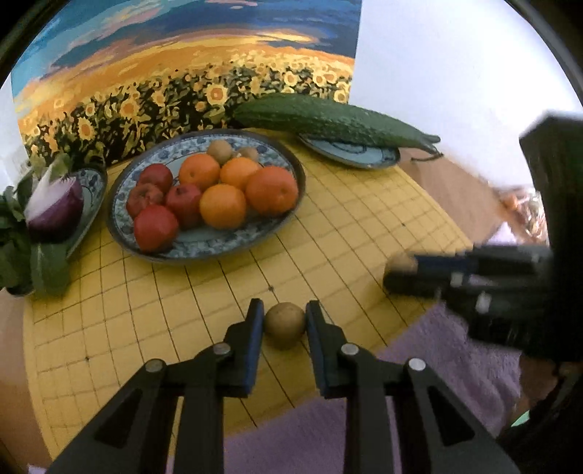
Q: In a 1x2 grid whose cells are indexed by increasing x, which cell contains the sunflower painting, column 1 or column 0?
A: column 0
Q: The sunflower painting lands on which side, left or right, if the image is flipped side-to-side?
A: right
Q: If the picture were mirrored top-to-bottom, would the red apple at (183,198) then sit nearer the top edge than the sunflower painting?
A: yes
Q: To make the kiwi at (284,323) bump the red apple by a sideways shove, should the shove go rightward or leftward, as the camera sees it?
A: leftward
Q: If a second camera were placed far out along the first camera's view direction, facing back at it, which object would it see as more distant, the kiwi or the sunflower painting?
A: the kiwi
Q: Would nudging the kiwi leftward in the camera's view give it more room from the red apple?
A: no
